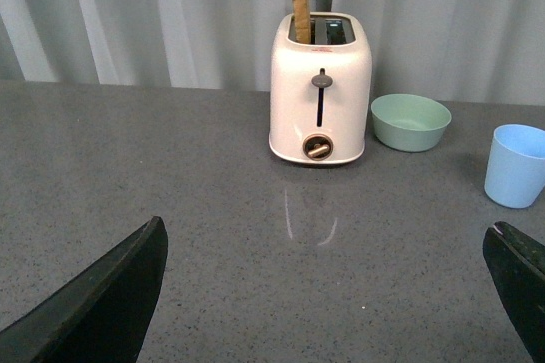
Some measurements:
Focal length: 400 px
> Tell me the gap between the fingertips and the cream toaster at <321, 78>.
Approx. 14.8 in
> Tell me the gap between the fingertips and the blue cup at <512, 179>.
Approx. 17.7 in
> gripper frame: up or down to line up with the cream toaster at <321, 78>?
Down
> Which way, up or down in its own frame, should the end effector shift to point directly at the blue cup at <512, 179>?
Down
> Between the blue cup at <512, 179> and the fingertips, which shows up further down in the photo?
The fingertips
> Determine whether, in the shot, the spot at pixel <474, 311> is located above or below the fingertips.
Below
